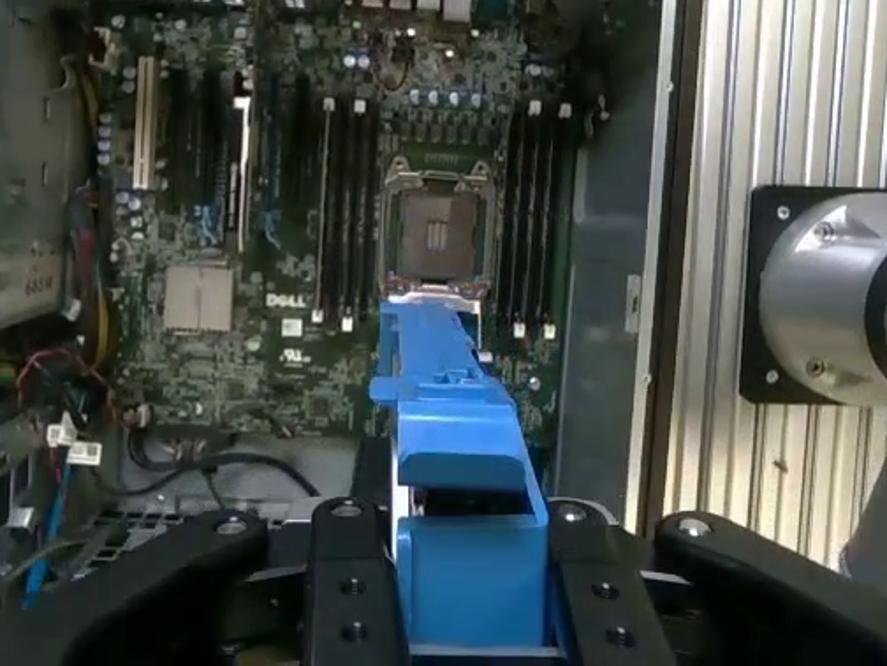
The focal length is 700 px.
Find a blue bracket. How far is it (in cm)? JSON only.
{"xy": [472, 573], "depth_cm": 10.4}
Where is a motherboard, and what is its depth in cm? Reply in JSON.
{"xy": [303, 171], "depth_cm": 47.1}
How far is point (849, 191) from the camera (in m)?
0.502
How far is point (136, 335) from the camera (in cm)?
47.5
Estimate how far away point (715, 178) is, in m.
0.509
